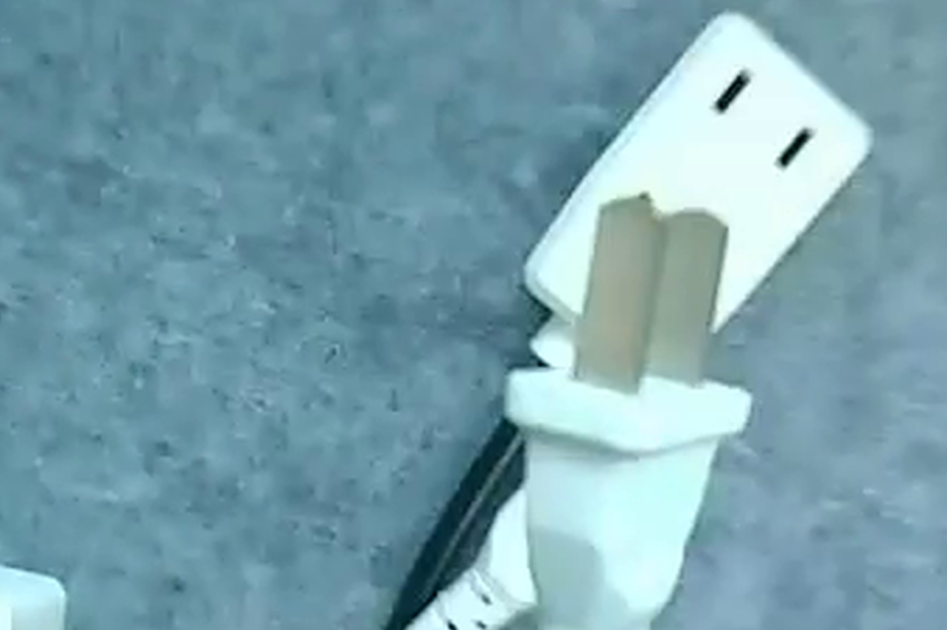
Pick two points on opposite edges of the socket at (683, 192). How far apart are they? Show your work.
Physical span: about 2.8 cm
Endpoints: (616, 138), (774, 267)
Apparent span = sqrt((774 - 616)^2 + (267 - 138)^2) = 204 px
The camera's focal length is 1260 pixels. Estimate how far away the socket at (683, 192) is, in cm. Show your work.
Depth = focal length * physical span / apparent span = 1260 * 2.8 / 204 = 17.3 cm
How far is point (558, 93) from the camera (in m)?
0.191
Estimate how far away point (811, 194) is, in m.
0.175
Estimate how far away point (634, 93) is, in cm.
19.1
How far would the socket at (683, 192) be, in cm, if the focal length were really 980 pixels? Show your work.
Depth = focal length * physical span / apparent span = 980 * 2.8 / 204 = 13.5 cm
